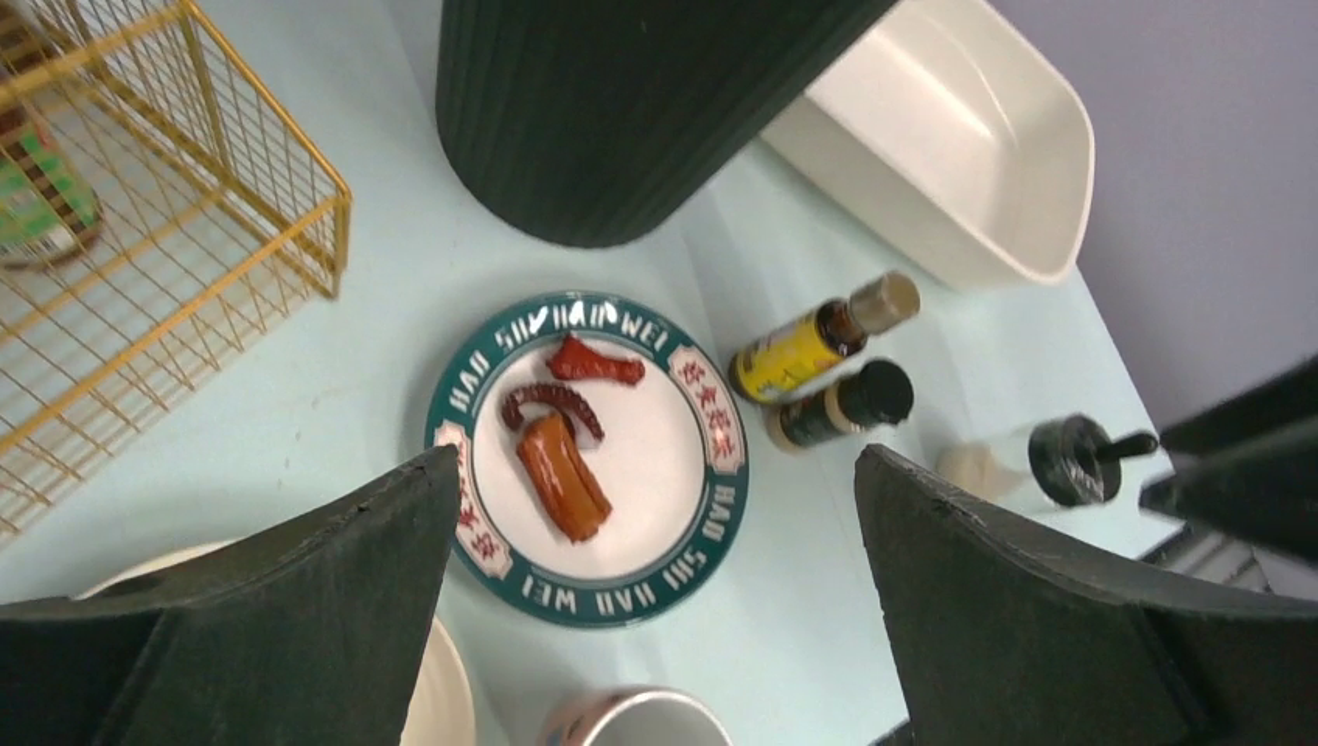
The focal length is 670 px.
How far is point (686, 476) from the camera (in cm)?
43.1
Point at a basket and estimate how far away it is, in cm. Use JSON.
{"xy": [204, 205], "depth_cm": 36.2}
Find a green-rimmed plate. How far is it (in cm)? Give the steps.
Location: (670, 470)
Opposite edges: (547, 296), (636, 621)
Apparent span = sqrt((636 - 547)^2 + (621 - 296)^2) = 337 px
True span ≈ 19.9 cm
Distance from the camera = focal length * true span / apparent span = 670 * 19.9 / 337 = 39.6 cm
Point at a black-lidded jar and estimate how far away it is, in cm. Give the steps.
Location: (866, 400)
Opposite edges: (833, 382), (847, 433)
Apparent span = sqrt((847 - 833)^2 + (433 - 382)^2) = 53 px
True span ≈ 3.3 cm
Distance from the camera = focal length * true span / apparent span = 670 * 3.3 / 53 = 41.7 cm
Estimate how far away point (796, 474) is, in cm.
47.7
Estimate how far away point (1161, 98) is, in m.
0.66
